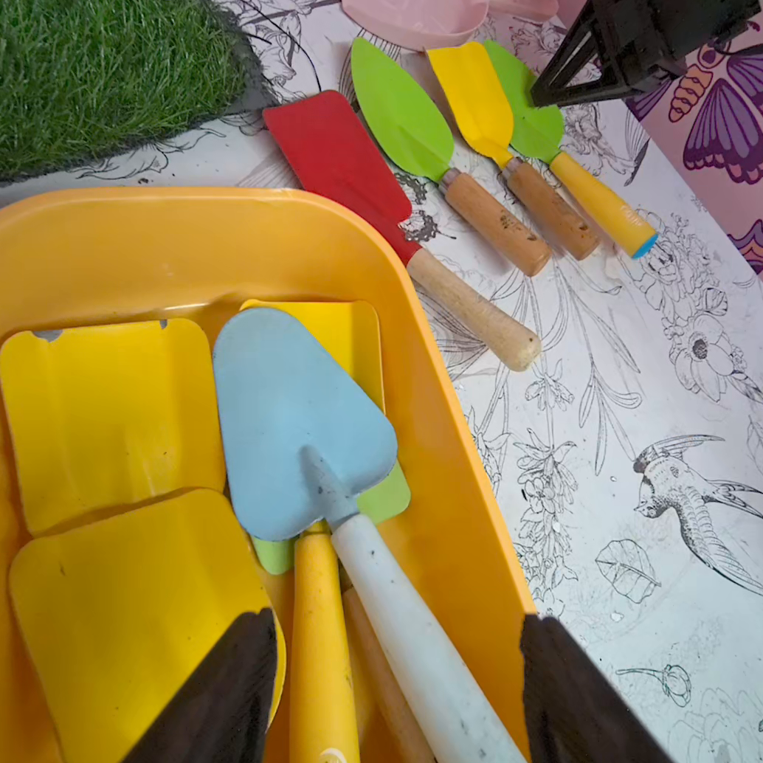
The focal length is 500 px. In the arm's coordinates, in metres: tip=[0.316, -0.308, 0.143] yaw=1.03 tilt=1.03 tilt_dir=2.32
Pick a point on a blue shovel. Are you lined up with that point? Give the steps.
Blue shovel: at (305, 419)
Going straight down, the gripper lands at: (266, 647)
Error right in the picture ≈ 0.000 m
Error up in the picture ≈ 0.080 m
Picture right, in the arm's axes = (cos(yaw), sin(yaw)) = (cos(1.03), sin(1.03)) = (0.515, 0.857)
Picture up, in the arm's axes = (-sin(yaw), cos(yaw)) = (-0.857, 0.515)
Move = error right × picture right + error up × picture up = 0.000 × (0.515, 0.857) + 0.080 × (-0.857, 0.515) = (-0.069, 0.041) m
Target = tip + move = (0.316, -0.308) + (-0.069, 0.041) = (0.247, -0.267) m
Length of the move = √((-0.069)² + 0.041²) = 0.080 m
Lined up (within 0.02 m)? 0.080 ≥ 0.02, so no
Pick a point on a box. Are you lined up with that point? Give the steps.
Box: at (175, 235)
Going straight down, the gripper lands at: (266, 647)
Error right in the picture ≈ -0.064 m
Error up in the picture ≈ 0.133 m
Picture right, in the arm's axes = (cos(yaw), sin(yaw)) = (cos(1.03), sin(1.03)) = (0.515, 0.857)
Picture up, in the arm's axes = (-sin(yaw), cos(yaw)) = (-0.857, 0.515)
Move = error right × picture right + error up × picture up = -0.064 × (0.515, 0.857) + 0.133 × (-0.857, 0.515) = (-0.147, 0.014) m
Target = tip + move = (0.316, -0.308) + (-0.147, 0.014) = (0.169, -0.294) m
Length of the move = √((-0.147)² + 0.014²) = 0.148 m
Lined up (within 0.02 m)? 0.148 ≥ 0.02, so no
